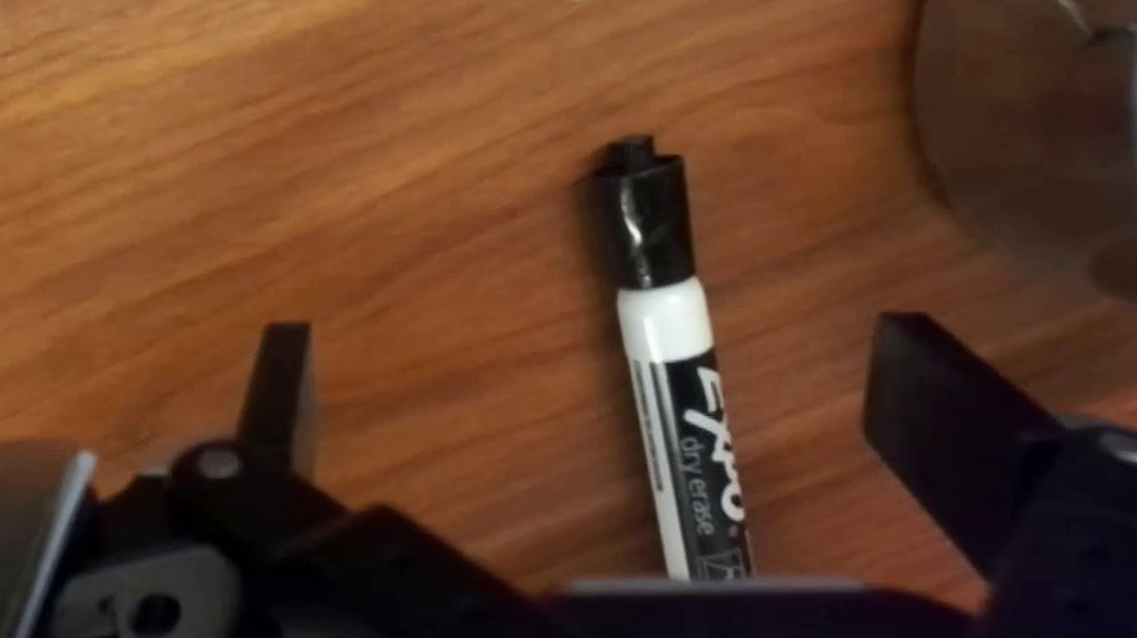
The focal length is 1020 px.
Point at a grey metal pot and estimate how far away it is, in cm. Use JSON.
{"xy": [1038, 108], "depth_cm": 15.8}
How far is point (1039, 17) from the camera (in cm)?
15.8
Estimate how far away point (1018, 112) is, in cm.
16.4
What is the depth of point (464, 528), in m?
0.215
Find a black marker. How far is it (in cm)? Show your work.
Position in the image: (687, 399)
Opposite edges: (627, 368), (715, 353)
Apparent span = √((715 - 627)² + (368 - 353)²) = 89 px
True span ≈ 1.6 cm
Distance from the camera = focal length × true span / apparent span = 1020 × 1.6 / 89 = 18.3 cm
